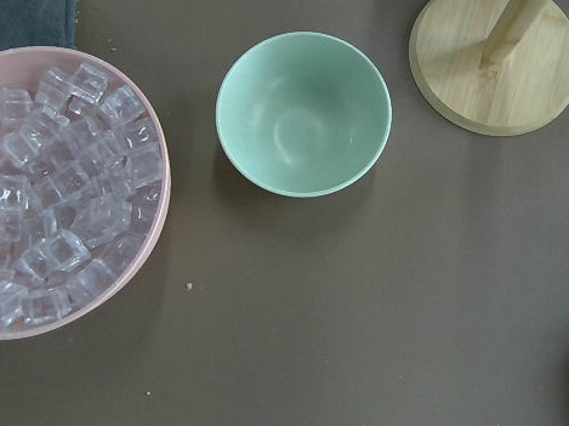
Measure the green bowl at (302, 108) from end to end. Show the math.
Physical size ~ 13.3 cm
Endpoints: (216, 114), (391, 114)
Size in pixels = 391 - 216 = 175 px
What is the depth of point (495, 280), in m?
0.447
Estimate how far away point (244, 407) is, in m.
0.419
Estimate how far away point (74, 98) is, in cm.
41.5
